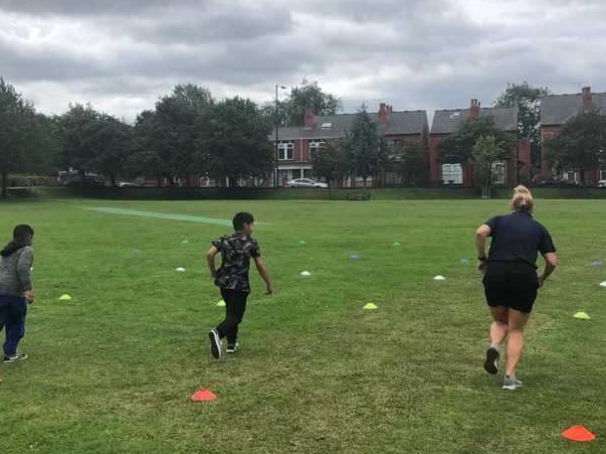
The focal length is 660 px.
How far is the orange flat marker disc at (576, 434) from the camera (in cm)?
535.9
